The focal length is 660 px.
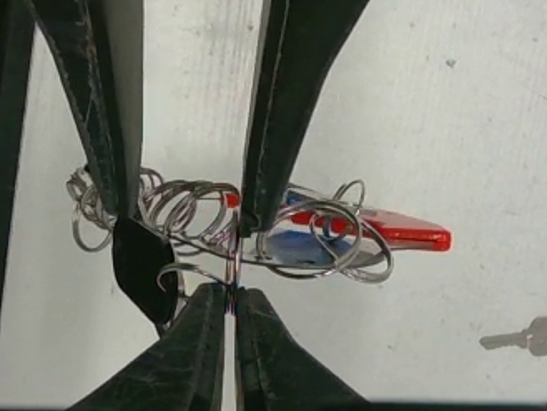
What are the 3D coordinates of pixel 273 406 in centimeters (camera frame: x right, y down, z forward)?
(0.0, 2.4, 7.8)

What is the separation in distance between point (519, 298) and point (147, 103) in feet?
0.818

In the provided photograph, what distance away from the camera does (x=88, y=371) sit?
0.356m

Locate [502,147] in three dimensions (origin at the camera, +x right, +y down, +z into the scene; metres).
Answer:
(0.132, -0.033, 0.385)

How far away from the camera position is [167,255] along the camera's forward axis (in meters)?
0.157

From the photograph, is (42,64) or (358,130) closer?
(42,64)

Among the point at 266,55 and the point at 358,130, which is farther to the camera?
the point at 358,130

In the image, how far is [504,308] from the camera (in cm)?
40.2

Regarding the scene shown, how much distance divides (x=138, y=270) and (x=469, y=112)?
26.8 cm

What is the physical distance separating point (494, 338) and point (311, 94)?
0.345 m

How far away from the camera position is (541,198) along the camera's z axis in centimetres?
39.5

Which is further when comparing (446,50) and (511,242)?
(511,242)

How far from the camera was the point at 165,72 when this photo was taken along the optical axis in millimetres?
340

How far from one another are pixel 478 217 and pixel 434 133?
0.057 meters

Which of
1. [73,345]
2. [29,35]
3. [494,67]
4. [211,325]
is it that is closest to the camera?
[211,325]

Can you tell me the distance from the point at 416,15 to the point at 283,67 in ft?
0.951

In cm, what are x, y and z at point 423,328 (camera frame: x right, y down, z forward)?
(8.9, 7.3, 39.3)

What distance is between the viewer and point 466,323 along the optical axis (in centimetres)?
39.8

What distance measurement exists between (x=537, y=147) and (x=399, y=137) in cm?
8.6

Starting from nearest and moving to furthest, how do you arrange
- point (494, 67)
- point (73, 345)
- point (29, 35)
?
point (29, 35)
point (73, 345)
point (494, 67)

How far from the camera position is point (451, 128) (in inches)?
14.82

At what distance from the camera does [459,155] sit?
38.0 cm

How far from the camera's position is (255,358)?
98 mm
